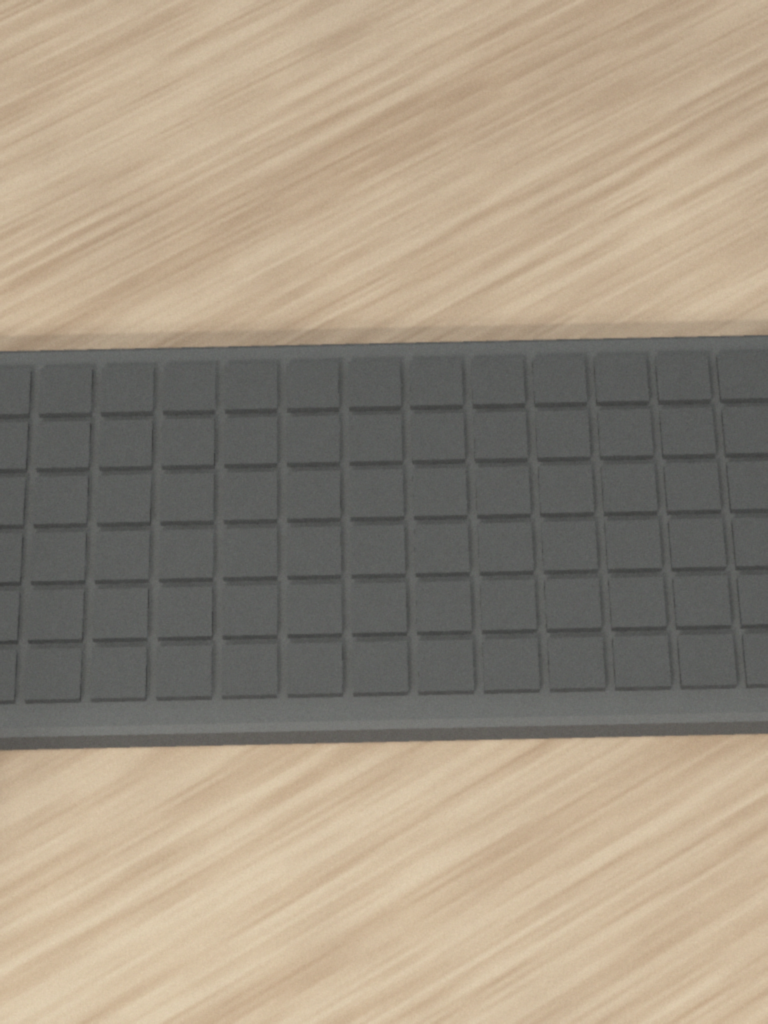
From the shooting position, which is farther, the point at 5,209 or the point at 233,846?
the point at 5,209

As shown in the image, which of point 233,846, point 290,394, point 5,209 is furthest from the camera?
point 5,209

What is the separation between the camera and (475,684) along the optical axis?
0.738 metres

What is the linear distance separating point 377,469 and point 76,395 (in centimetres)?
9.6

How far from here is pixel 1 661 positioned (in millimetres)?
739

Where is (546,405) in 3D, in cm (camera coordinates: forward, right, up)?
(77.9, 5.0, 3.3)

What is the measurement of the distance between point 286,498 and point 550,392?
3.45 inches

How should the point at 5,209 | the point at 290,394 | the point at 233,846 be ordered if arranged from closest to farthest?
1. the point at 233,846
2. the point at 290,394
3. the point at 5,209

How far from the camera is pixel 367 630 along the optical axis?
2.438ft

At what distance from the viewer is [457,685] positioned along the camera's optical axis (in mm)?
735

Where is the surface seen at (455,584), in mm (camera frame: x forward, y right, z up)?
(750, 21, -21)

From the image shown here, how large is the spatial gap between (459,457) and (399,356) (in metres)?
0.042

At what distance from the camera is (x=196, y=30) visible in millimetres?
865

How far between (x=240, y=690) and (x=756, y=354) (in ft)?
0.632

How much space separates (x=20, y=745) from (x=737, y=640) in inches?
8.33

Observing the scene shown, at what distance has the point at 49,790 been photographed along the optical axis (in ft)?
2.425

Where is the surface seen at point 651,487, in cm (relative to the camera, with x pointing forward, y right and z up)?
(76.4, 8.0, 0.7)

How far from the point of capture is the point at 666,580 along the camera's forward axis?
753 millimetres

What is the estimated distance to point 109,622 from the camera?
0.745m

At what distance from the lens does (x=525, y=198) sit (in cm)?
83.2

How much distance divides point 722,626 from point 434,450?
0.102 metres

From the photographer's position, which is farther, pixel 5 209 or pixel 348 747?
pixel 5 209
